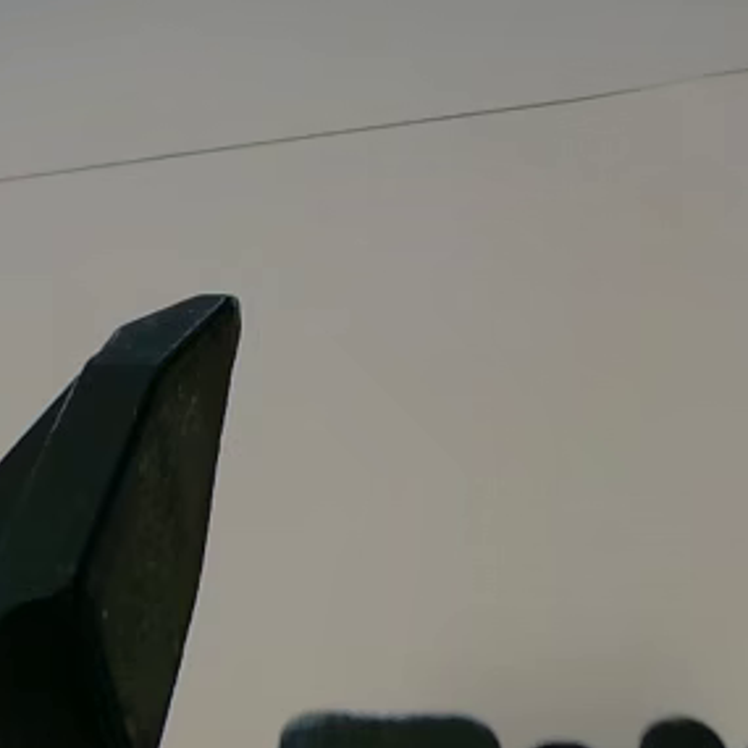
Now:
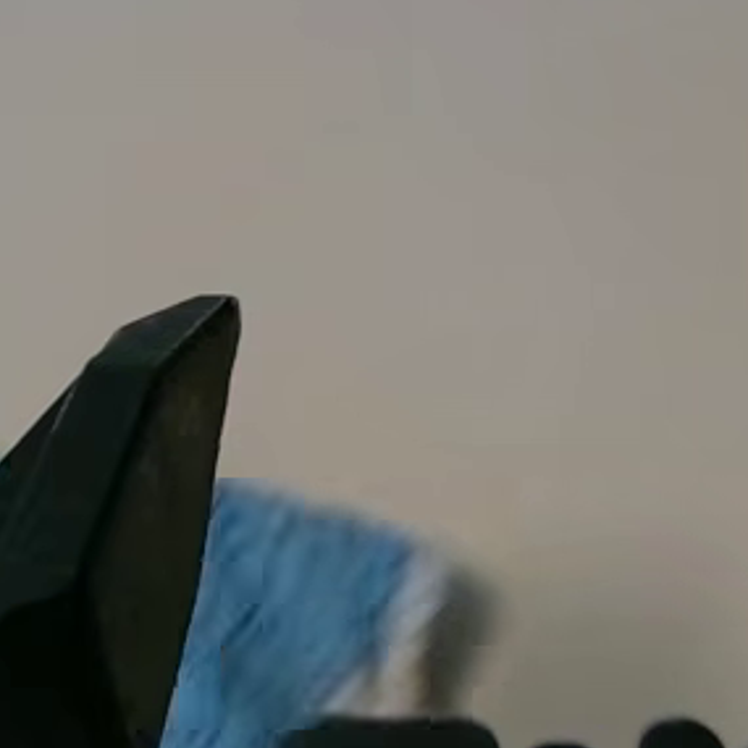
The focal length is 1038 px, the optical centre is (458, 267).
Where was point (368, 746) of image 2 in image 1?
on the gripper
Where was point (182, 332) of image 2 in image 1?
on the gripper
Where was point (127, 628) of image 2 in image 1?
on the gripper
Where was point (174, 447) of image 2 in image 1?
on the gripper
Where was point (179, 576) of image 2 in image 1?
on the gripper
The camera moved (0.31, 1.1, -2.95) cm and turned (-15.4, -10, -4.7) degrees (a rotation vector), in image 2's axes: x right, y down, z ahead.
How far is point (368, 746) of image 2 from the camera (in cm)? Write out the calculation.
Match in image 1: it moves with the camera, so can't triangulate
Depth by eye ≈ 6.0 cm
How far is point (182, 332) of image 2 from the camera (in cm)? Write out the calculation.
Match in image 1: it moves with the camera, so can't triangulate
Depth by eye ≈ 10.4 cm
